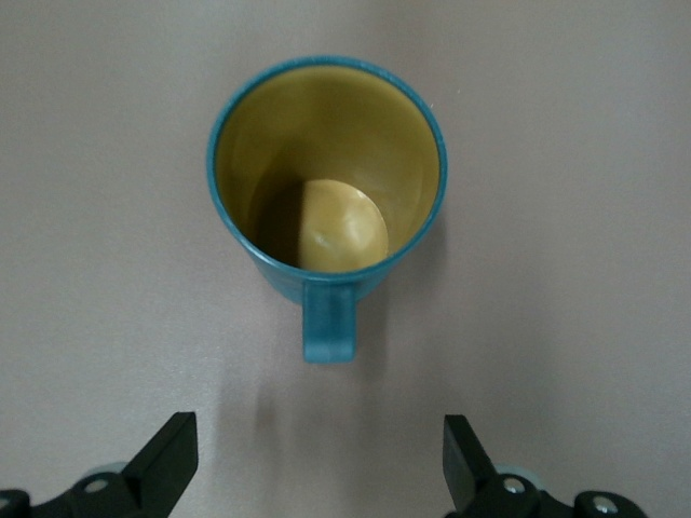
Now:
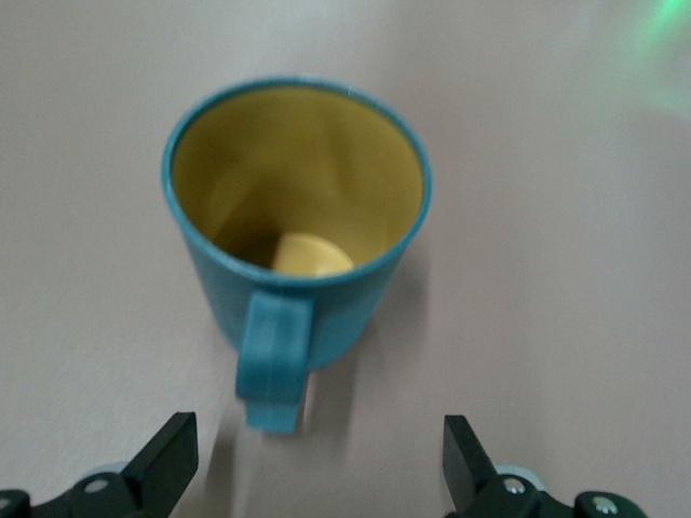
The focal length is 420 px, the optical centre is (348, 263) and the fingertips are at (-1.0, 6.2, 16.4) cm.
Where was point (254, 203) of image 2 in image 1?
[277, 163]
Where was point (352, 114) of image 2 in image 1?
[365, 85]
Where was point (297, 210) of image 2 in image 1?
[317, 161]
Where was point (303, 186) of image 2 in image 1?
[321, 142]
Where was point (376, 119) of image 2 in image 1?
[388, 90]
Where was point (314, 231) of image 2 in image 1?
[334, 177]
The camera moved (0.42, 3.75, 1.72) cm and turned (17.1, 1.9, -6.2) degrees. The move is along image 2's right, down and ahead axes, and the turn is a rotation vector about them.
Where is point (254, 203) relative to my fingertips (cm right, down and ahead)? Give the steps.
Match in image 1: (277, 163)
Lens distortion: small
Without the rotation = (277, 163) rotated by (-17.1, -1.9, 6.2) degrees = (269, 282)
Shift in y = 282 − 203 = 79 px
Pixels from centre = 282 − 263 = 19 px
Depth = (focal length × move down − pixels from centre × move ahead) / shift = (420 × 3.75 − 19 × 1.72) / 79 = (1575 − 32.68) / 79 = 1542.32 / 79 = 19.5 cm
Right of the camera = (x − centre x) × depth / focal length = (254 − 348) × 19.5 / 420 = -4.4 cm
Down from the camera = (y − centre y) × depth / focal length = (203 − 263) × 19.5 / 420 = -2.8 cm
From the fingertips = (right, down, depth) − fingertips = (-4.4, -2.8, 19.5) − (-1.0, 6.2, 16.4) = (-3.4, -9.0, 3.1) cm
Is that point where the fingertips would close? no
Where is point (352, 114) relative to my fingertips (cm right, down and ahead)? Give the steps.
Match in image 1: (365, 85)
Lens distortion: small
Without the rotation = (365, 85) rotated by (-17.1, -1.9, 6.2) degrees = (361, 222)
Shift in y = 222 − 114 = 108 px
Pixels from centre = 222 − 263 = -41 px
Depth = (focal length × move down − pixels from centre × move ahead) / shift = (420 × 3.75 − (-41) × 1.72) / 108 = (1575 − (-70.52)) / 108 = 1645.52 / 108 = 15.2 cm
Right of the camera = (x − centre x) × depth / focal length = (352 − 348) × 15.2 / 420 = 0.1 cm
Down from the camera = (y − centre y) × depth / focal length = (114 − 263) × 15.2 / 420 = -5.4 cm
From the fingertips = (right, down, depth) − fingertips = (0.1, -5.4, 15.2) − (-1.0, 6.2, 16.4) = (1.1, -11.6, -1.2) cm
Is that point where the fingertips would close? no
